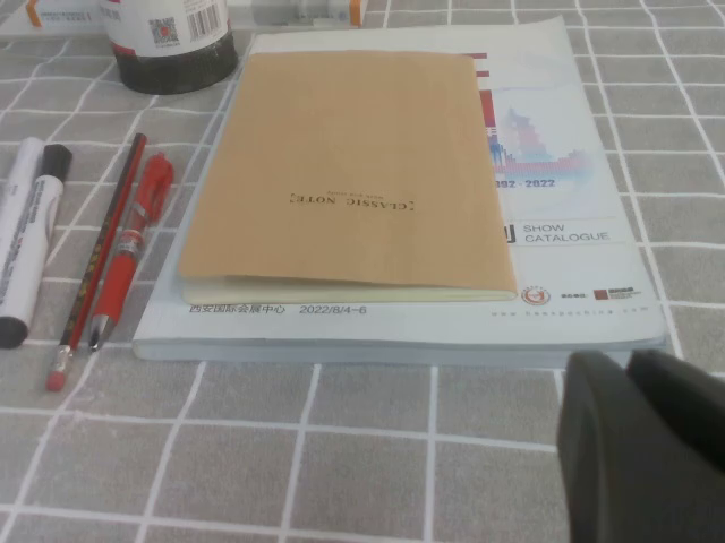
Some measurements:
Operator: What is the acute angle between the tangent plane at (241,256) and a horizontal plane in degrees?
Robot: 4 degrees
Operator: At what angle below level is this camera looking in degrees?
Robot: 42 degrees
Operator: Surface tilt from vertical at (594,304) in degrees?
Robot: 90 degrees
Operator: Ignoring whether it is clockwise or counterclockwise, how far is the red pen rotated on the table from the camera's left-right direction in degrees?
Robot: 89 degrees
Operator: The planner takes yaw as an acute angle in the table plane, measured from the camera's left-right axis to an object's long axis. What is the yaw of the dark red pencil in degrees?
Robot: 88 degrees
